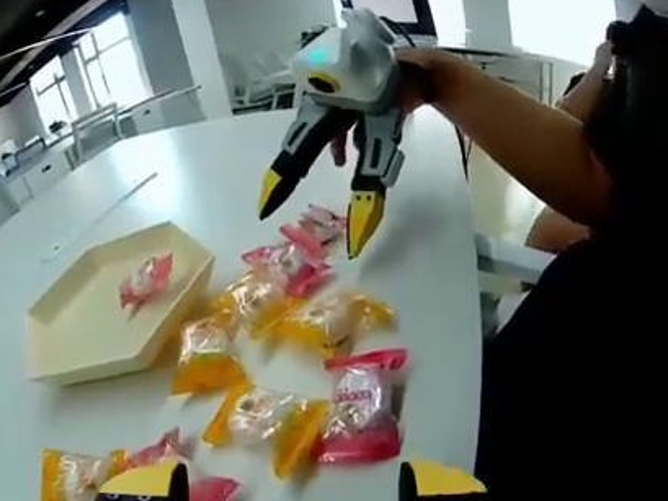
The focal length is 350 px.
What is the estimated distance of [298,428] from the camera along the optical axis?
6.21 inches

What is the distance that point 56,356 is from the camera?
0.731 ft

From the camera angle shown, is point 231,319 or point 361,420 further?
point 231,319

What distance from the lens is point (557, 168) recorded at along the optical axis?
0.27 metres

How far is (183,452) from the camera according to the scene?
0.538ft

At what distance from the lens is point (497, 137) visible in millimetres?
291

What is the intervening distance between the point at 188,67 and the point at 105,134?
5.415 ft

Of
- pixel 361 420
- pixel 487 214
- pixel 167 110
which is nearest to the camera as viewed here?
pixel 361 420

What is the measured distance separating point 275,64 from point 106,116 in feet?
4.54

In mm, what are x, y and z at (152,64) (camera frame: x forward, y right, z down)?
(3366, -2104, -2396)

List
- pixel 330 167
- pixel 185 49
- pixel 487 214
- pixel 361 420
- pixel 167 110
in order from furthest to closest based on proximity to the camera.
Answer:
pixel 185 49 > pixel 167 110 > pixel 487 214 > pixel 330 167 > pixel 361 420

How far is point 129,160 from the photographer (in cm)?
79.3

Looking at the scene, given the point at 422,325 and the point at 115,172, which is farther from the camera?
the point at 115,172

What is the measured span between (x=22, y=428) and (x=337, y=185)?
0.44 meters

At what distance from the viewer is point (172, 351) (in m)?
0.23

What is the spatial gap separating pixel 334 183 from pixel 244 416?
33.9cm

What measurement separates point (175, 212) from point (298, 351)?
0.32 metres

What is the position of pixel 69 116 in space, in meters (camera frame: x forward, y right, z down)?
(4.110, -4.185, -2.423)

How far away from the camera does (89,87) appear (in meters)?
3.96

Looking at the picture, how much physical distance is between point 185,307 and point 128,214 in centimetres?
33.5

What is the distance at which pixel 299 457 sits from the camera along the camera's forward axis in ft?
0.51

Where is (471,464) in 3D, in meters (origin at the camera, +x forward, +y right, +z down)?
(0.148, 0.078, 0.110)

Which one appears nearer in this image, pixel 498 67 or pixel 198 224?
pixel 198 224
